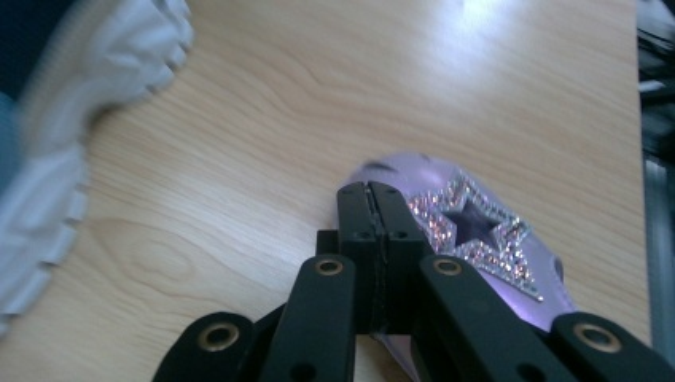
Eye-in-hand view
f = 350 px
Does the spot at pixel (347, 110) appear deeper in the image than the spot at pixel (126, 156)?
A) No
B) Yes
B
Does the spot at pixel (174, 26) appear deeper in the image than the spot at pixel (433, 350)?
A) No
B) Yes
B
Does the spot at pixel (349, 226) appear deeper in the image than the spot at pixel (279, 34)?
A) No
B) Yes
A
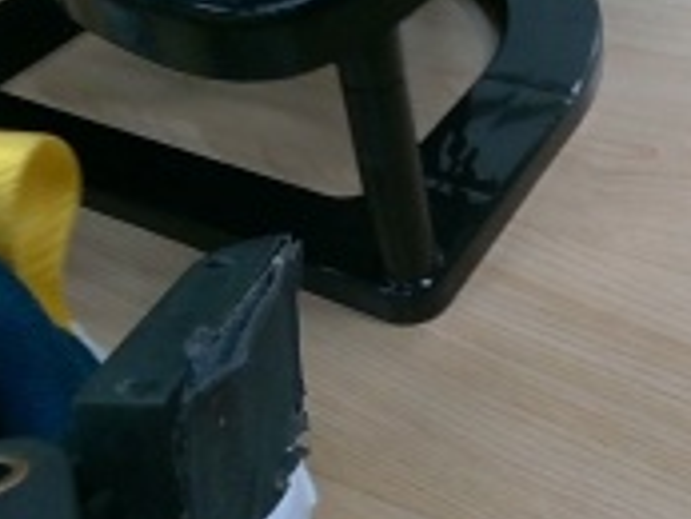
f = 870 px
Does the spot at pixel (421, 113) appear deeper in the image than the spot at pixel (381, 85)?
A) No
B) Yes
B
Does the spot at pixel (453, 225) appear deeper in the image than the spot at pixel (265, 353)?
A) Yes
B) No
A
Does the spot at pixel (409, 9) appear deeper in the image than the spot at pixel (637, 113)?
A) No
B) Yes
A
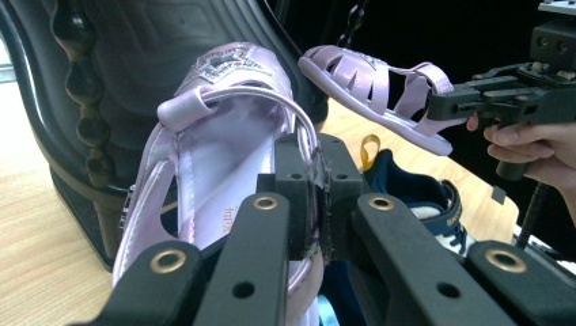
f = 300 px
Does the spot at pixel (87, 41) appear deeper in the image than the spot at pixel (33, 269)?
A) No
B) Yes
A
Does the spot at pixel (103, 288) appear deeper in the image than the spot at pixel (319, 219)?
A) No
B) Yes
B
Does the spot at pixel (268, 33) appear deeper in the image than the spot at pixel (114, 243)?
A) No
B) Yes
B
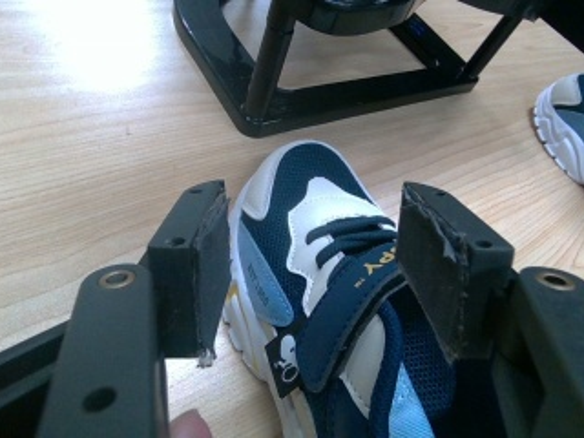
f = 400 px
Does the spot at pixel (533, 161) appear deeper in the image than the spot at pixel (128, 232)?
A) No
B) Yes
B
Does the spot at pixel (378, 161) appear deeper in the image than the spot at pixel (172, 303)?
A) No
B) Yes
B
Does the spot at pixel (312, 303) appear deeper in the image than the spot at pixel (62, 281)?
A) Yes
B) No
B
